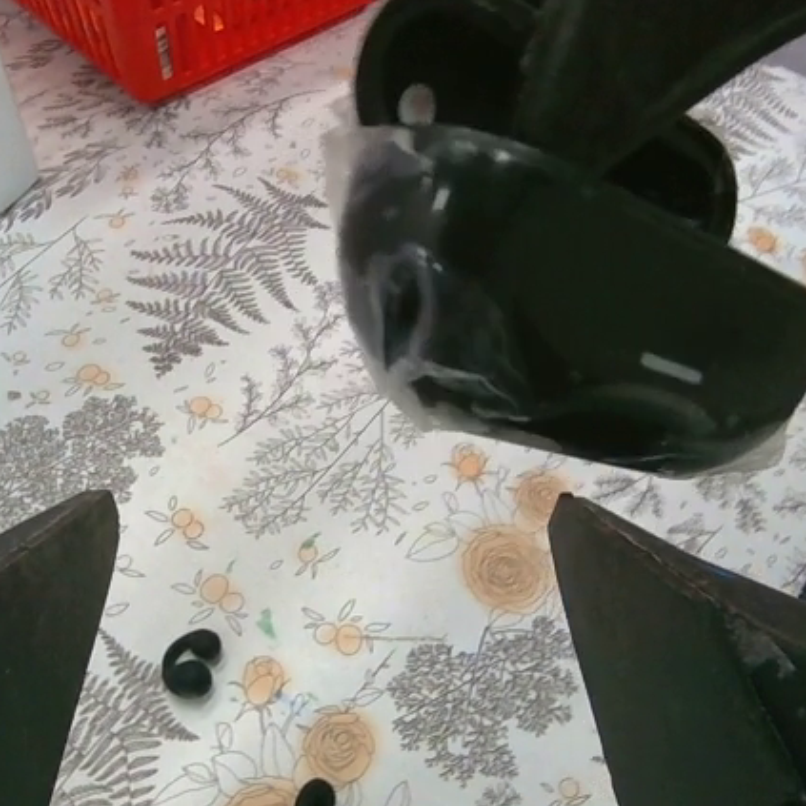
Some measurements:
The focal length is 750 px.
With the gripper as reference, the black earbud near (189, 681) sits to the left.
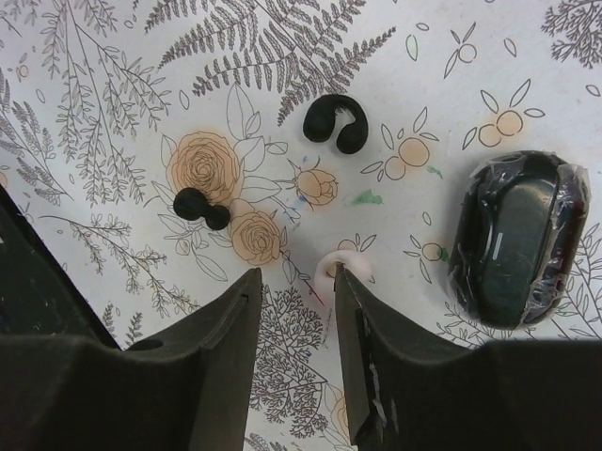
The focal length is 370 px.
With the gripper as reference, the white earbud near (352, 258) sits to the right.
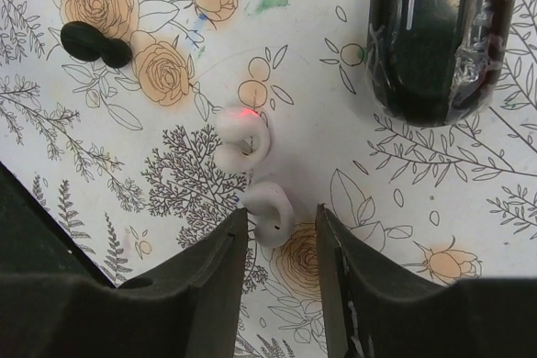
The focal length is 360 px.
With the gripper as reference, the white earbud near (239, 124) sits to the left.
